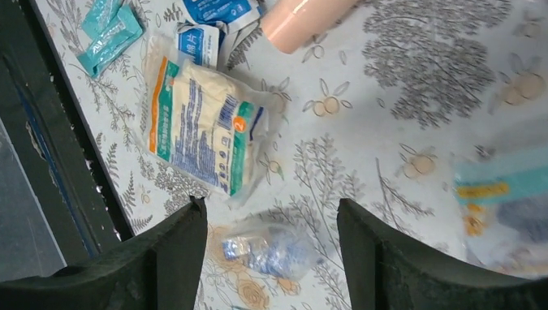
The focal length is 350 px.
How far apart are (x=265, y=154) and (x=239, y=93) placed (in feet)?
0.150

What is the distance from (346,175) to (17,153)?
1.257 feet

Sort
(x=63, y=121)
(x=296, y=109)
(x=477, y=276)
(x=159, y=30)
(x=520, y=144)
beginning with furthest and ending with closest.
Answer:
1. (x=63, y=121)
2. (x=159, y=30)
3. (x=296, y=109)
4. (x=520, y=144)
5. (x=477, y=276)

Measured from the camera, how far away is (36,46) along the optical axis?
32.9 cm

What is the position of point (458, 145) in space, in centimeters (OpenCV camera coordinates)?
(9.5, -0.5, 18.0)

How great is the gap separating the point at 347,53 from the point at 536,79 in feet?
0.292

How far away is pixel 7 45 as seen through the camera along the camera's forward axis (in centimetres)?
35.0

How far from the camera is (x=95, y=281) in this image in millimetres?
64

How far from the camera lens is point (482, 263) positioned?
0.579 ft

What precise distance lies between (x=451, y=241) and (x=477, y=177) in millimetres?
49

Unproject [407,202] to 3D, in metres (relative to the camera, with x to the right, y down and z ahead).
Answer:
(0.077, 0.027, 0.200)

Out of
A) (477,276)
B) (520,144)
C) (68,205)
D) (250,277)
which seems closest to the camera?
(477,276)

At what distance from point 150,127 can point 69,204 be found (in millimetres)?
174

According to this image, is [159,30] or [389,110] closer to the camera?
[389,110]

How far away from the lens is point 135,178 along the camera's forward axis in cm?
31.3

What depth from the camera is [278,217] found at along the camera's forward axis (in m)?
0.248

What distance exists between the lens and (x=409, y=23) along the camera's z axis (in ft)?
0.579

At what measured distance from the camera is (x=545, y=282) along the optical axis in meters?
0.039

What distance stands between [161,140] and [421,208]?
0.193m

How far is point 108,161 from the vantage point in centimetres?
32.6

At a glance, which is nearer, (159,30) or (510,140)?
(510,140)

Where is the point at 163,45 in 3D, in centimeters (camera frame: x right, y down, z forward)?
(-7.8, -7.7, 24.8)
